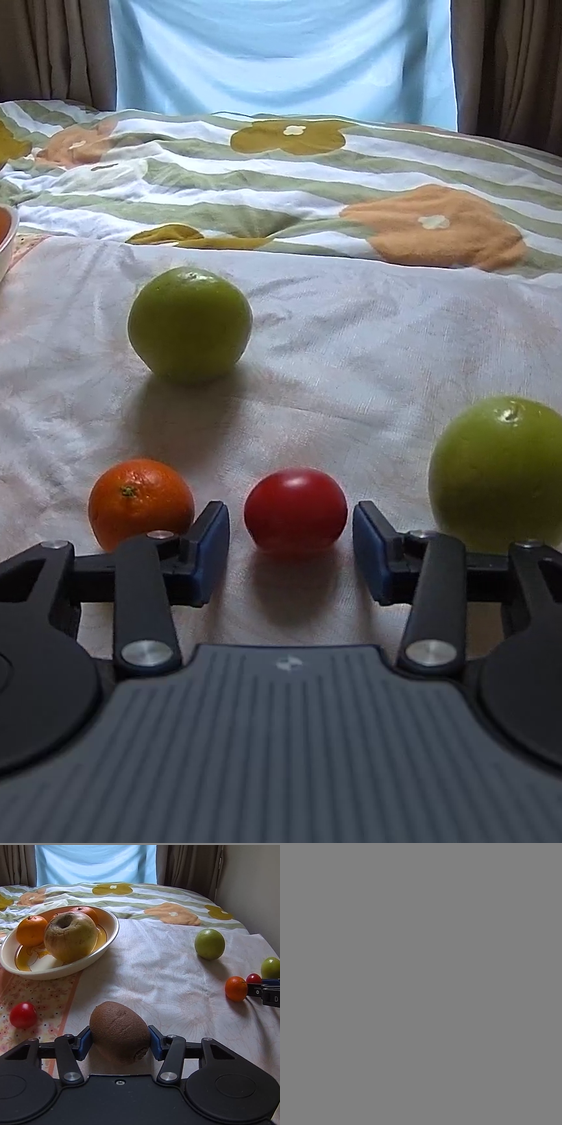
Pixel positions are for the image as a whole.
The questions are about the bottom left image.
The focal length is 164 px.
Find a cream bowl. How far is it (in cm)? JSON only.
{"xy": [108, 943], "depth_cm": 20.3}
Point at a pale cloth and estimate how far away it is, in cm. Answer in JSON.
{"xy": [156, 975], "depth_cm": 21.7}
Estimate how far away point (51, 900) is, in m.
0.84
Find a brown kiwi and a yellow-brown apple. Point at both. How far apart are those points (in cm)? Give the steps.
Brown kiwi: at (120, 1031), depth ≈ 11.9 cm
Yellow-brown apple: at (71, 936), depth ≈ 17.7 cm
Offset in the image plane ≈ 11.0 cm
Depth offset = 17.7 − 11.9 = 5.8 cm
Distance = √(offset in the image plane² + depth offset²) = √(11.0² + 5.8²) = 12.4 cm
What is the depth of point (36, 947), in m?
0.25
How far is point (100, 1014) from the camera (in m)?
0.13
